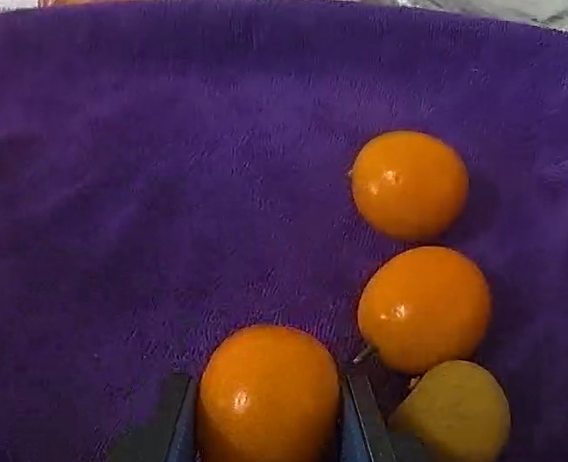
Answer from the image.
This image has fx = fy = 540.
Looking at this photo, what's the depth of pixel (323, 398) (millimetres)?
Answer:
107 mm
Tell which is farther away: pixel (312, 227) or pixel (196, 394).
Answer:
pixel (312, 227)
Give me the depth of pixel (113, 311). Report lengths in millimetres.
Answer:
156 mm
